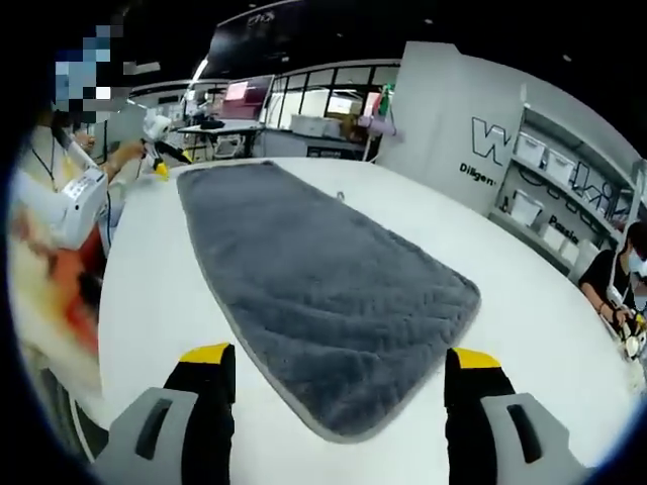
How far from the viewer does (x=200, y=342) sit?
14.8cm

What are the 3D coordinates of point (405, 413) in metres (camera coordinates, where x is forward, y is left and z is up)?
(0.132, -0.058, -0.133)

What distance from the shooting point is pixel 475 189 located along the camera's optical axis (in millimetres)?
2073

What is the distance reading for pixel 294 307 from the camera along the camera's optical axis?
0.202m

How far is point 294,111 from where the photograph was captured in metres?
4.689

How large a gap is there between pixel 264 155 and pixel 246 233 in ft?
9.967

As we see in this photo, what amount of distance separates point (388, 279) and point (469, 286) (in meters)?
0.146

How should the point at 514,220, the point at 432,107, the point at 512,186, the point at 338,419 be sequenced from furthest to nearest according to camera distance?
1. the point at 432,107
2. the point at 512,186
3. the point at 514,220
4. the point at 338,419

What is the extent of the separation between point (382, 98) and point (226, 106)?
2014 mm

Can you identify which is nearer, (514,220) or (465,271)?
(465,271)

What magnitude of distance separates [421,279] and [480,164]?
2529 millimetres

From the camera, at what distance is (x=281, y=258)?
263 millimetres

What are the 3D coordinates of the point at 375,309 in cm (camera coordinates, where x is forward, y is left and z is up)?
(21.7, -4.2, -6.0)

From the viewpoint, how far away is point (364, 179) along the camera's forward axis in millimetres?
766

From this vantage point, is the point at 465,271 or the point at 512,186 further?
the point at 512,186

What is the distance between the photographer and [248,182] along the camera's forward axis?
1.548 ft

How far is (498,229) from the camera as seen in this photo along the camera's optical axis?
2.336ft

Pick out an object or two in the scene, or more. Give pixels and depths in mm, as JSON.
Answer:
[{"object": "lettered wall", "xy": [485, 142], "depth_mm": 1794}]
